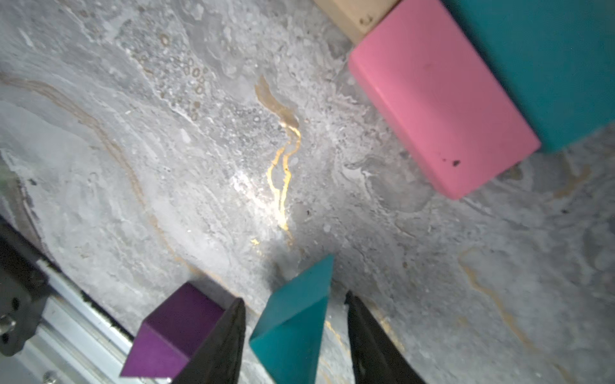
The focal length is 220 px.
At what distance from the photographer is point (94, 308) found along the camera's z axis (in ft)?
0.468

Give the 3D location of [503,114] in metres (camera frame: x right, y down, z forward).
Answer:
(0.067, -0.022, 0.069)

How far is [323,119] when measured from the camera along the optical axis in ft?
0.306

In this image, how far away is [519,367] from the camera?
93mm

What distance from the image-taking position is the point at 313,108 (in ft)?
0.306

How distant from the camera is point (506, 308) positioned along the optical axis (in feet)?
0.297

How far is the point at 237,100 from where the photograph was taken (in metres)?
0.099

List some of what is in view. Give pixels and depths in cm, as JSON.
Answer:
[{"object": "tabletop", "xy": [166, 149], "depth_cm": 11.1}, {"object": "pink block", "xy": [439, 100], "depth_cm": 7.3}, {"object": "purple triangular block", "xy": [173, 332], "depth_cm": 9.8}, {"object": "teal triangular block", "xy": [292, 329], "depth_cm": 8.2}]

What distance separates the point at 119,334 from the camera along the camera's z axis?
5.58 inches

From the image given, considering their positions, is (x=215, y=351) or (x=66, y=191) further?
(x=66, y=191)

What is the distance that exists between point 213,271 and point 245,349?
0.046 m

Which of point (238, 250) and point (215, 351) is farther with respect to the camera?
point (238, 250)

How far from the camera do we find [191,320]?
0.106 metres

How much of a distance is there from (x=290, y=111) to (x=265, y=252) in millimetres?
65

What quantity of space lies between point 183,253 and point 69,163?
0.281 feet

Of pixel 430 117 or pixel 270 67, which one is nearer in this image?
pixel 430 117

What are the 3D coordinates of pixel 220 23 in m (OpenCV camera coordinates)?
(-0.034, -0.068, 0.095)

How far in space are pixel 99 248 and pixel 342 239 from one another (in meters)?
0.148
